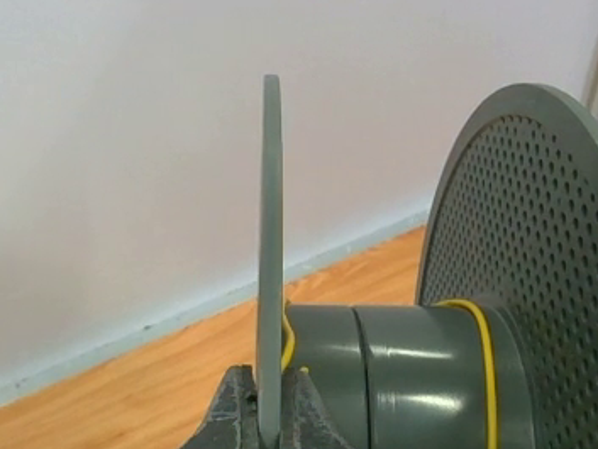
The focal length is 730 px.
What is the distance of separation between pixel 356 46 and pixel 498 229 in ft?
1.901

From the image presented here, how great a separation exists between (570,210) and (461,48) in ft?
2.281

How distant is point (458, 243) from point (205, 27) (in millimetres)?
485

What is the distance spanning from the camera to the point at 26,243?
0.677 meters

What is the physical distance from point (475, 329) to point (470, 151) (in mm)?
57

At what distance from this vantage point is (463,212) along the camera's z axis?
20.9cm

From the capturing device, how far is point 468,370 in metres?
0.167

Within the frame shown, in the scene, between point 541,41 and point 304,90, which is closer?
point 304,90

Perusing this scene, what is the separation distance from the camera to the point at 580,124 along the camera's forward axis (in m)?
0.152

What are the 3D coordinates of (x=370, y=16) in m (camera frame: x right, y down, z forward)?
(0.068, -0.199, 0.729)

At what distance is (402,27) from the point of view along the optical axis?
2.479ft

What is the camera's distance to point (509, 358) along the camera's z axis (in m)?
0.168

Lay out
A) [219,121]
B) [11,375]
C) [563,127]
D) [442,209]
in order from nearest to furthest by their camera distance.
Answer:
[563,127]
[442,209]
[219,121]
[11,375]

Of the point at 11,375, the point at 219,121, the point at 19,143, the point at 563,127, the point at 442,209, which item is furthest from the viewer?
the point at 11,375

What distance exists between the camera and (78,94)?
0.621m

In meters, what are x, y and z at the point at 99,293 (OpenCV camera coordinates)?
(-0.209, 0.073, 0.756)

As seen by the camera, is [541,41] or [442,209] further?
[541,41]

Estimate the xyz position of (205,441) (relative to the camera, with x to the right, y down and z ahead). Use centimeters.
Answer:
(-1.3, 3.0, 9.9)

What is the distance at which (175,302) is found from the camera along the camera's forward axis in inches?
32.19

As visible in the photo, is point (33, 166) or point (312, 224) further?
point (312, 224)

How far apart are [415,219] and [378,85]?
200 millimetres

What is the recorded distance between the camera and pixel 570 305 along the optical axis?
5.89 inches

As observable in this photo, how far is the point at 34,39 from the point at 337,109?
0.315 meters
